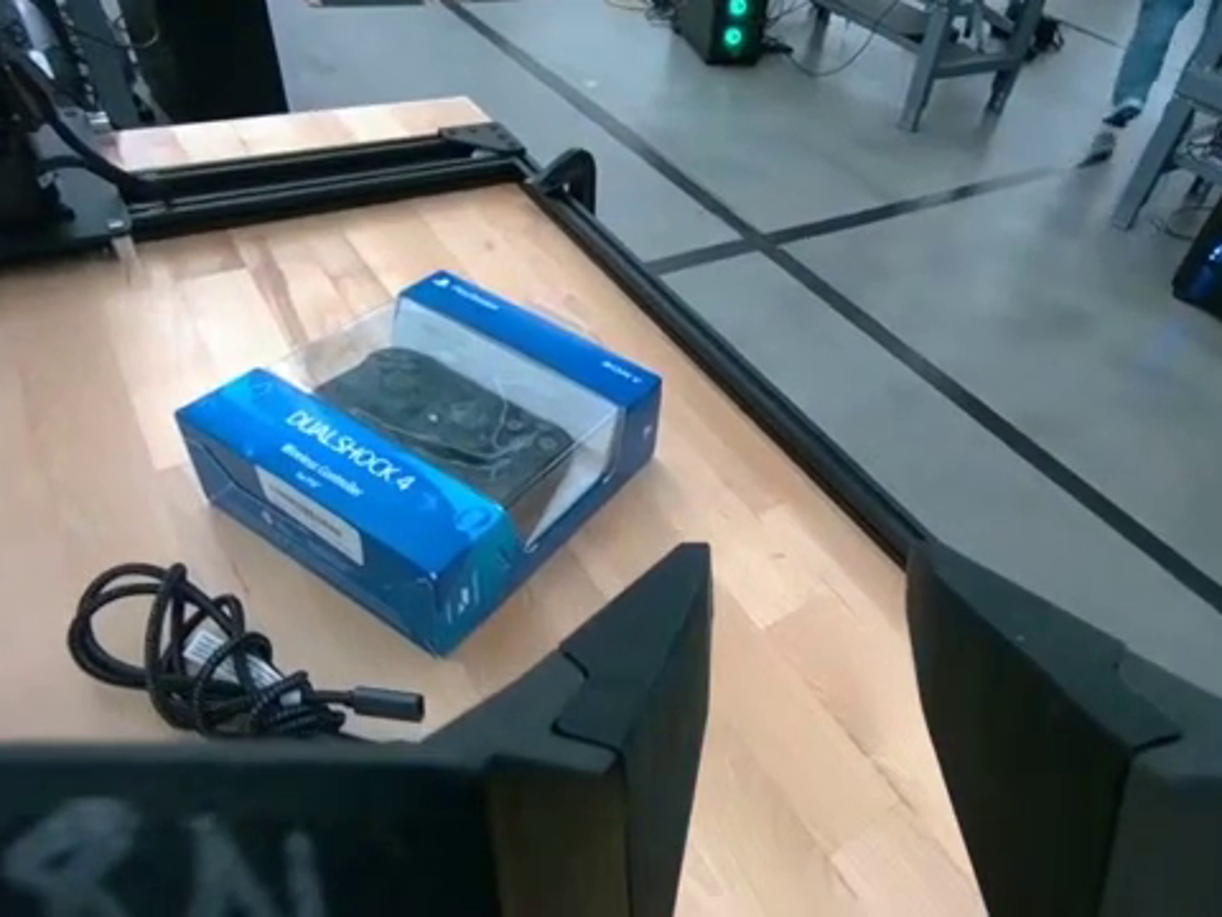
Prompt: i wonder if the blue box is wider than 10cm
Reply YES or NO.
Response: YES

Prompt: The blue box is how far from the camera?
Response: 42.6cm

